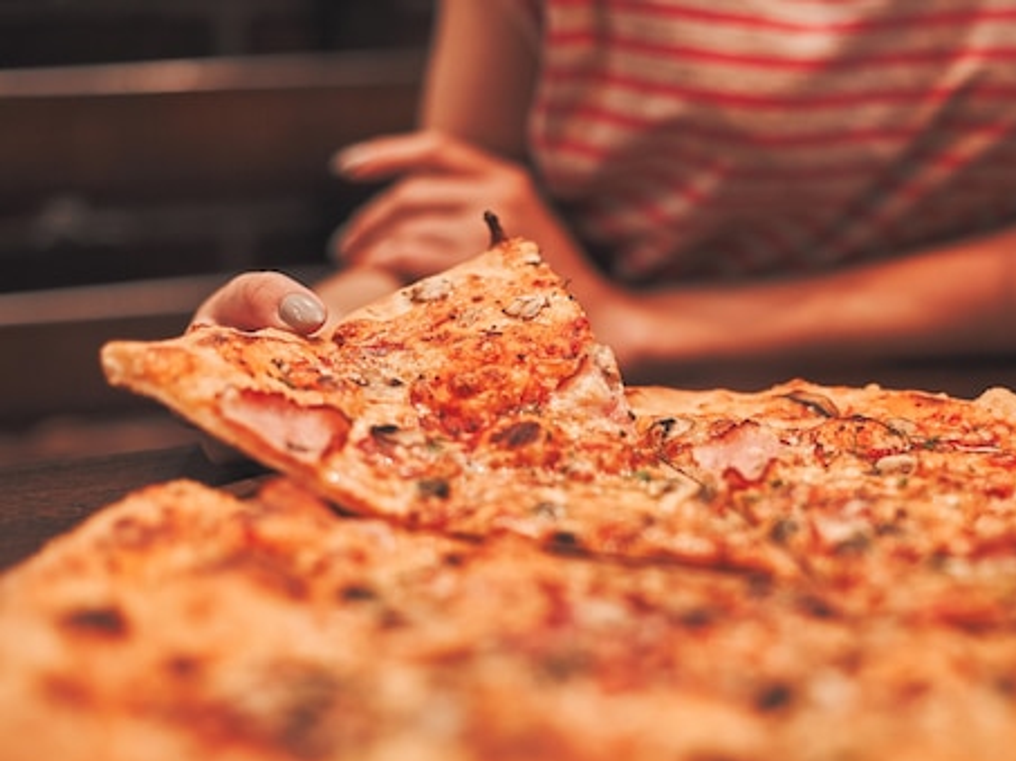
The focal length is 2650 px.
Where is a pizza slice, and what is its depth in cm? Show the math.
Pixel: (407, 389)
Endpoints: (111, 380), (617, 384)
Size in pixels = sqrt((617 - 111)**2 + (384 - 380)**2) = 506 px
Real size ~ 15.0 cm
Distance = focal length * real size / size in pixels = 2650 * 15.0 / 506 = 78.6 cm
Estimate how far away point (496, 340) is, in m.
0.817
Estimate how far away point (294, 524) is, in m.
0.711
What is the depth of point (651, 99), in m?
1.140
